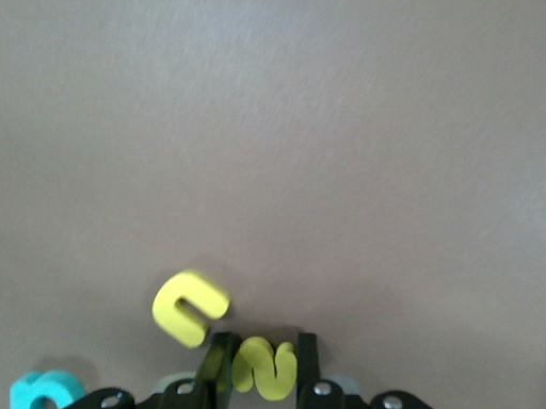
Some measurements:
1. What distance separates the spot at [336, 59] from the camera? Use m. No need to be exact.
0.16m
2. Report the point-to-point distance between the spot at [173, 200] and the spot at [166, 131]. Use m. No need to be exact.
0.03m
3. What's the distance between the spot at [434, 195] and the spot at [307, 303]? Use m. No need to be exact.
0.06m
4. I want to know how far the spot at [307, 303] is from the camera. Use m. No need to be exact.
0.16m
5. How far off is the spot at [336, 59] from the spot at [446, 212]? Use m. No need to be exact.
0.07m
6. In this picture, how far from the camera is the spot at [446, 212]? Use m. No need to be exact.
0.16m
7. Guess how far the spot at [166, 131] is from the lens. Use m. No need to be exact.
0.16m
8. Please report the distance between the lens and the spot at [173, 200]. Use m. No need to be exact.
0.16m
